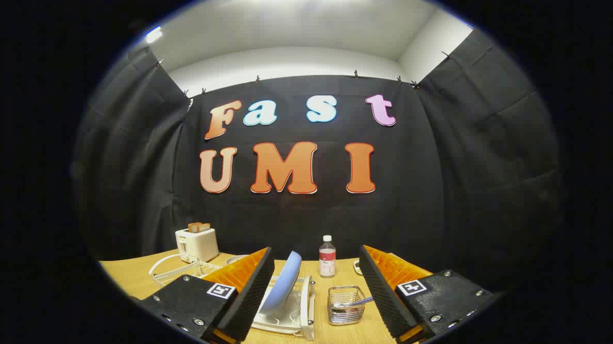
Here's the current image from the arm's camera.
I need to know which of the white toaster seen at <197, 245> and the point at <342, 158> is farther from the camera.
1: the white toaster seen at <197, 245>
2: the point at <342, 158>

2

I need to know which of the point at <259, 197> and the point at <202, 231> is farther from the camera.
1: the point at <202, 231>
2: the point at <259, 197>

2

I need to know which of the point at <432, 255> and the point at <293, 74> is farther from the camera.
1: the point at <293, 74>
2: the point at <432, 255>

1

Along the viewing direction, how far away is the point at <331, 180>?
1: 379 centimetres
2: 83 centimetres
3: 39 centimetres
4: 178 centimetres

2

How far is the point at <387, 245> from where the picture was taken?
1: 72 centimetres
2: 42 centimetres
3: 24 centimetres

1

